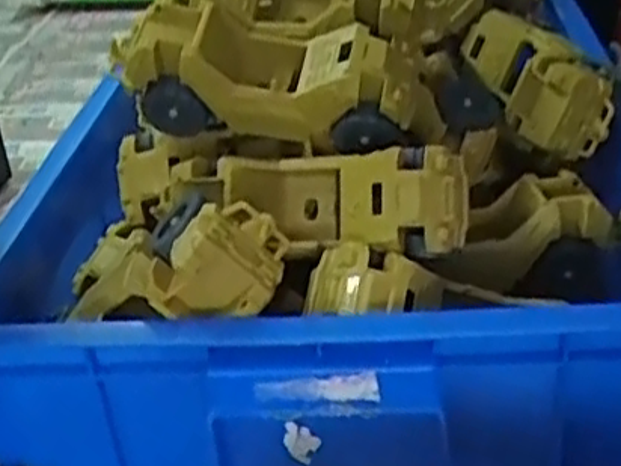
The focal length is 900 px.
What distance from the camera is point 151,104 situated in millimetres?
511

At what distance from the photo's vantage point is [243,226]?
0.436 meters

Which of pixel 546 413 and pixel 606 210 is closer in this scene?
pixel 546 413

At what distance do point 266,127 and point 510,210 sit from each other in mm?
146

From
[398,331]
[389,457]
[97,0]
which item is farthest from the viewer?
[97,0]

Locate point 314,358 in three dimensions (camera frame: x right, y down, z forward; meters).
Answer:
(0.002, 0.058, 0.418)

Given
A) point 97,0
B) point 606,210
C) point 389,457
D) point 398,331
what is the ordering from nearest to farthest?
point 398,331 < point 389,457 < point 606,210 < point 97,0

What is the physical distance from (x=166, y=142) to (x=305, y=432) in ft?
0.619

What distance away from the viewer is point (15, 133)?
0.983 metres

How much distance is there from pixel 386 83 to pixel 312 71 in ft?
0.149

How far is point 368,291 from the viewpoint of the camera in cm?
43.5

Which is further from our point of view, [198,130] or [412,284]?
[198,130]

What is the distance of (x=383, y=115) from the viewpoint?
0.484 meters

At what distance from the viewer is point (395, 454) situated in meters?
0.455

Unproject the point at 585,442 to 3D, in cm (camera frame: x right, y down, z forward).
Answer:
(13.7, 10.4, 44.6)

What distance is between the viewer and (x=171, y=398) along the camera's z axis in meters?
0.452

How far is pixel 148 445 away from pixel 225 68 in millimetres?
211

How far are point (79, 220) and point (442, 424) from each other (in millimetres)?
321

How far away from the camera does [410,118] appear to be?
0.490m

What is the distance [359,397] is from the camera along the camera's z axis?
16.58 inches

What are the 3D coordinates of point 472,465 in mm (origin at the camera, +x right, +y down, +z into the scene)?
(82, 118, 455)

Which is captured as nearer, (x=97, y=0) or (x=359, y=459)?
(x=359, y=459)

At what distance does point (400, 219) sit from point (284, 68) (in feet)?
0.422
